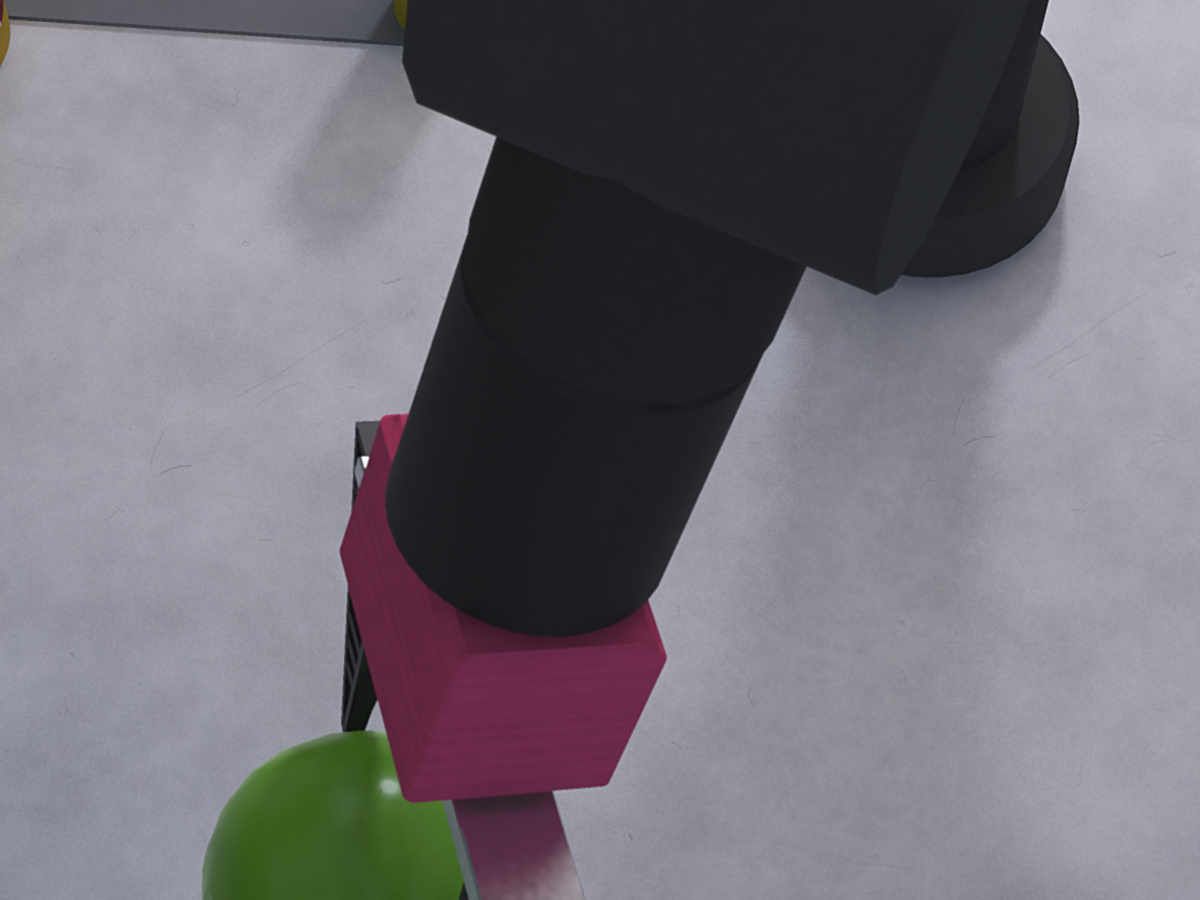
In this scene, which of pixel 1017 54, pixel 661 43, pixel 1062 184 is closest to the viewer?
pixel 661 43

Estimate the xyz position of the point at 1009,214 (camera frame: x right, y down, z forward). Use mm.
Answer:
(132, -76, 965)

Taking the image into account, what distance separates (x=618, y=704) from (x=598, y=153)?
0.481 ft

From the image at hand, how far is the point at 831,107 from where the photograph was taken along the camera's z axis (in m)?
0.435

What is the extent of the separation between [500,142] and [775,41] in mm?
77

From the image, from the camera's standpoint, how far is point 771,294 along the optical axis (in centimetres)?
49.6

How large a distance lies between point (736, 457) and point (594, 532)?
0.430 metres

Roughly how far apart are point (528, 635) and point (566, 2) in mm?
153

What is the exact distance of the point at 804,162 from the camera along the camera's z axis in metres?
0.441

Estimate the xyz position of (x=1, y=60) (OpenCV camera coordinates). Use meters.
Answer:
(-0.204, -0.133, 1.021)

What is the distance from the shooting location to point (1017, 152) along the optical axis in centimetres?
97.3

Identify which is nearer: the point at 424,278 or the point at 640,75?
the point at 640,75

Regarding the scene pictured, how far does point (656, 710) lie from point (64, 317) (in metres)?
0.236

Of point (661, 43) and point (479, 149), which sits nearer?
point (661, 43)

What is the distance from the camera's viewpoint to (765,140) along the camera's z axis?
44.1 centimetres

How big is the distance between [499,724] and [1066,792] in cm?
38.1

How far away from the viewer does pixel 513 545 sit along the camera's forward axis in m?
0.536

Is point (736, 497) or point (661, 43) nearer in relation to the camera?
point (661, 43)

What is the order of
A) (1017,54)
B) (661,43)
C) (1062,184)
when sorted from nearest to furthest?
(661,43), (1017,54), (1062,184)

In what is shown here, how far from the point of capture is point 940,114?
1.471ft

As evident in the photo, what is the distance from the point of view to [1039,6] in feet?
2.965

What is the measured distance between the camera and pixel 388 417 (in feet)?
1.922

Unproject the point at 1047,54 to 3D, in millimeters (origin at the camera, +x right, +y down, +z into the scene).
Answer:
(148, -131, 991)
